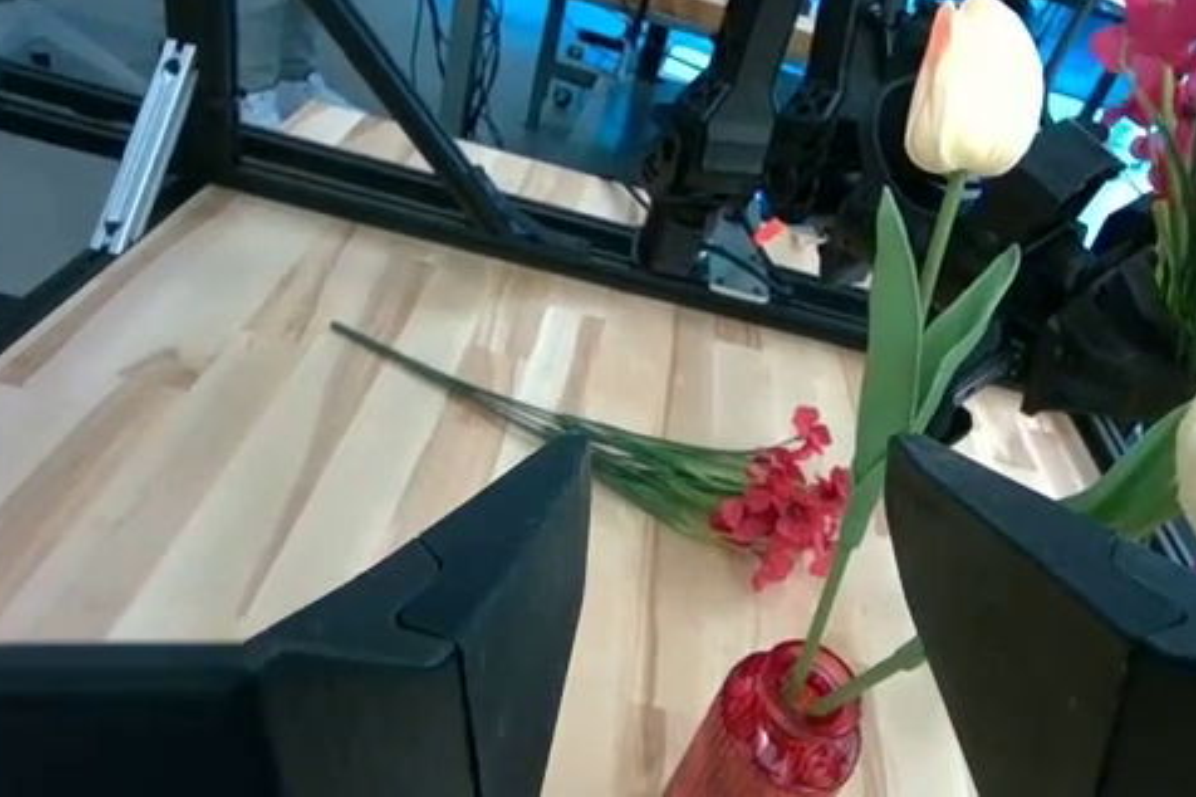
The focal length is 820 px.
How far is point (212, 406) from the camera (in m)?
0.454
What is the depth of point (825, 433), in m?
0.540
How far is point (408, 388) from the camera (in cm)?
50.6
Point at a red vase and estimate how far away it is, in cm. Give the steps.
Pixel: (767, 750)
Edge pixels: (704, 719), (860, 719)
Size in the image = 860 − 704 = 156 px
Real size ≈ 5.2 cm
Depth = focal length × real size ÷ size in the image = 820 × 5.2 ÷ 156 = 27.3 cm
